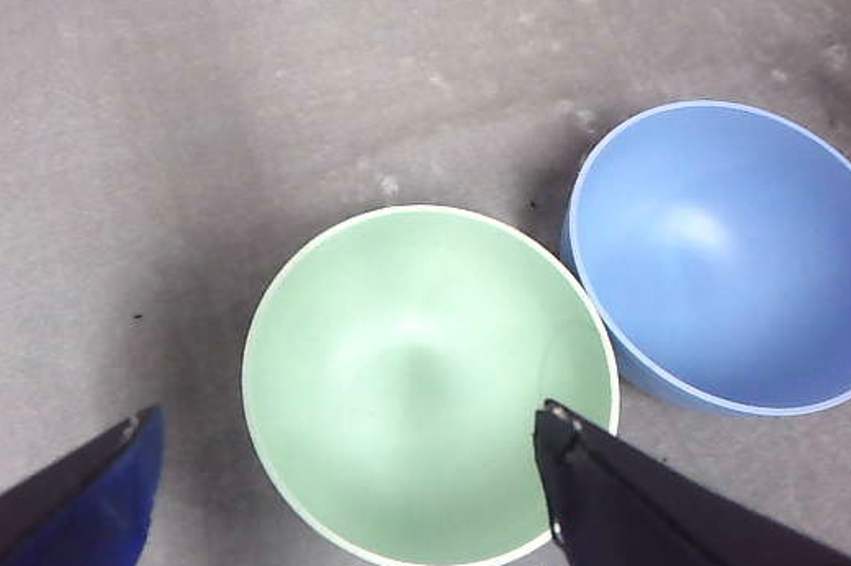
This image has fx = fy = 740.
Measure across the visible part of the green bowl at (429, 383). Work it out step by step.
True size ≈ 15.2 cm
Opposite edges: (328, 541), (520, 232)
Size in the image = √((520 − 328)² + (541 − 232)²) = 364 px
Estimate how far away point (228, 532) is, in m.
0.346
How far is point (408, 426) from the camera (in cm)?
35.6
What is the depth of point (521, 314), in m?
0.343
